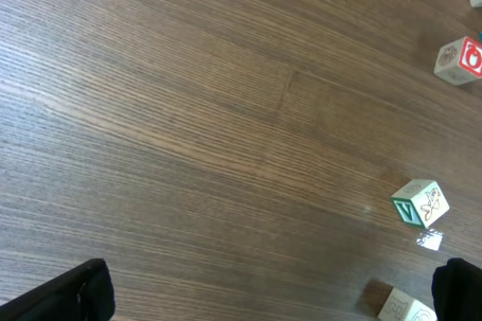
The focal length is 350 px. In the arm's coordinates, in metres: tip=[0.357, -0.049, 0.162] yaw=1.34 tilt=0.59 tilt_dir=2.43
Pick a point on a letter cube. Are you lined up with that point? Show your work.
Letter cube: at (464, 54)
Going straight down, the gripper lands at: (207, 213)
Error right in the picture ≈ 0.218 m
Error up in the picture ≈ 0.138 m
Picture right, in the arm's axes = (cos(yaw), sin(yaw)) = (cos(1.34), sin(1.34)) = (0.229, 0.973)
Picture up, in the arm's axes = (-sin(yaw), cos(yaw)) = (-0.973, 0.229)
Move = error right · picture right + error up · picture up = 0.218 · (0.229, 0.973) + 0.138 · (-0.973, 0.229) = (-0.084, 0.244) m
Goal = tip + move = (0.357, -0.049) + (-0.084, 0.244) = (0.273, 0.195) m
Distance to move = √((-0.084)² + 0.244²) = 0.258 m
Lined up (within 0.02 m)? 0.258 ≥ 0.02, so no
